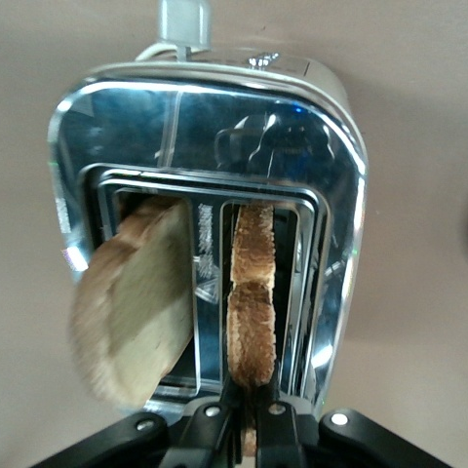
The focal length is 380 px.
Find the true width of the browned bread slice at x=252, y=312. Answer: 0.6 in
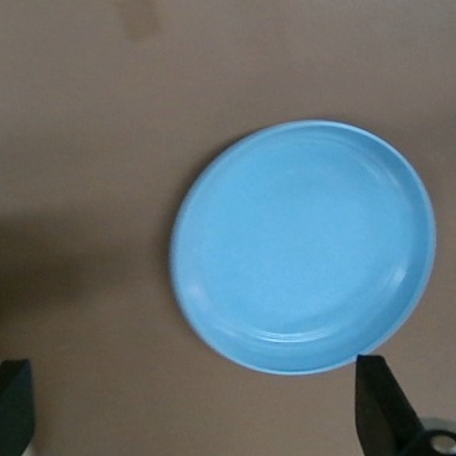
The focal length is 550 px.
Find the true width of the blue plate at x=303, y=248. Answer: 7.9 in
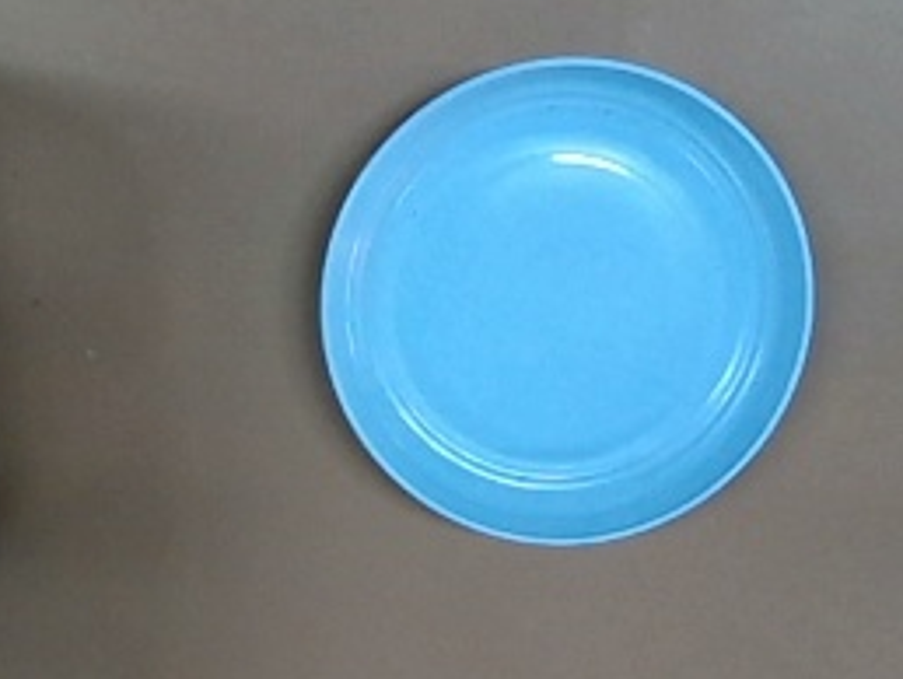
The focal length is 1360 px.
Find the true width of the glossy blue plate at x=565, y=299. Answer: 7.9 in
